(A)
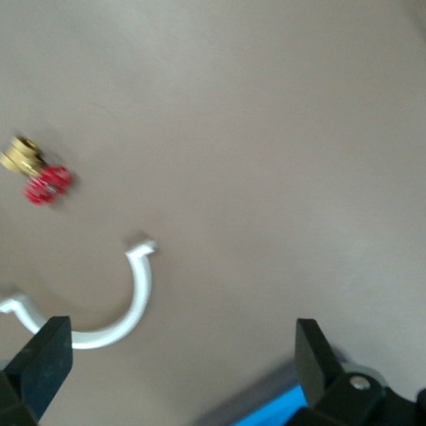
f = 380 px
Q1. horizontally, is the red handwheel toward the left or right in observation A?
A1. Left

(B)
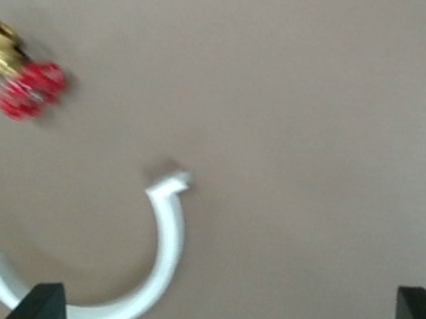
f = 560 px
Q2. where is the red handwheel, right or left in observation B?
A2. Left

